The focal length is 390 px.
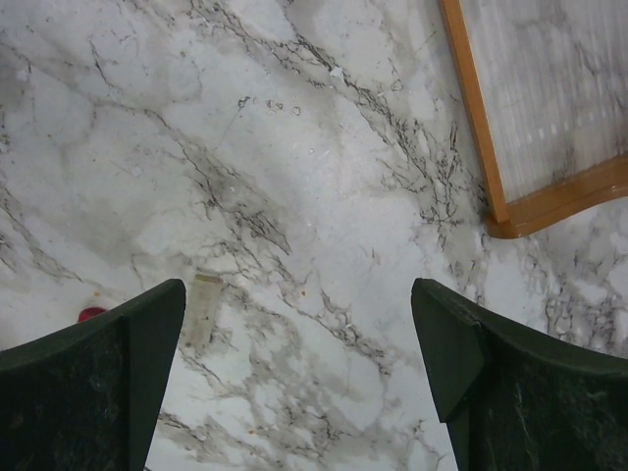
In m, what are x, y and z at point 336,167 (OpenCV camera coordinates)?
(0.014, -0.050, 0.277)

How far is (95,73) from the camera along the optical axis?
0.775 ft

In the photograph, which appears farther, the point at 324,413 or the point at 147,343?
the point at 324,413

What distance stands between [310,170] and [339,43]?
0.280ft

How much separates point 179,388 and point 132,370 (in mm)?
225

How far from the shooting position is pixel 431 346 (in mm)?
127

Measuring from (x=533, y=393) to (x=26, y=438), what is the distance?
9.0cm

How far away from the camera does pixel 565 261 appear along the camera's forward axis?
33.2 centimetres

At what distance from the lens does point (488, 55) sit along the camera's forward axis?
27.3 centimetres

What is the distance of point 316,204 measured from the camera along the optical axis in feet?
0.925

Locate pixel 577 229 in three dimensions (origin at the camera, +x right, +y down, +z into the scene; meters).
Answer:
(0.222, -0.007, 0.325)

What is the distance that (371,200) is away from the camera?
0.288 metres

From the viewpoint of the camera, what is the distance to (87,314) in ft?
0.895

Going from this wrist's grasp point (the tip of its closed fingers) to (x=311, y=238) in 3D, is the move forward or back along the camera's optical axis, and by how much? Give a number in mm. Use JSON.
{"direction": "forward", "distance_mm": 139}

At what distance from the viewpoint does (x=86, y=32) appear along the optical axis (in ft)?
0.754

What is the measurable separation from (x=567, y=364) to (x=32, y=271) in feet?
1.011

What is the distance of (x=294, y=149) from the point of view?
269 mm

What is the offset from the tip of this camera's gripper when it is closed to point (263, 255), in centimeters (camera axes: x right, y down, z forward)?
(-3.2, -0.5, 13.7)

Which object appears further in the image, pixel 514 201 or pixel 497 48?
pixel 514 201

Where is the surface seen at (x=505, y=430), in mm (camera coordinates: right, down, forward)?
(40, 40, 80)

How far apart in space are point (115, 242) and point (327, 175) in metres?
0.155

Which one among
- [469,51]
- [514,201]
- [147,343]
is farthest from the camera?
[514,201]

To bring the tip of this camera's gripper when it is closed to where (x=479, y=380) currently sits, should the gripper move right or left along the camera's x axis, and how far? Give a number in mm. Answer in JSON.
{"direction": "right", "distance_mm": 46}

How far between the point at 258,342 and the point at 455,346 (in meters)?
0.222

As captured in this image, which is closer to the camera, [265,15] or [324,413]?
[265,15]

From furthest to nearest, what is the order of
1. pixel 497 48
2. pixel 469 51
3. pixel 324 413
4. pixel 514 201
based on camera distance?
1. pixel 324 413
2. pixel 514 201
3. pixel 497 48
4. pixel 469 51

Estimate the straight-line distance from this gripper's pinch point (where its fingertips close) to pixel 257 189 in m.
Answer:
0.138
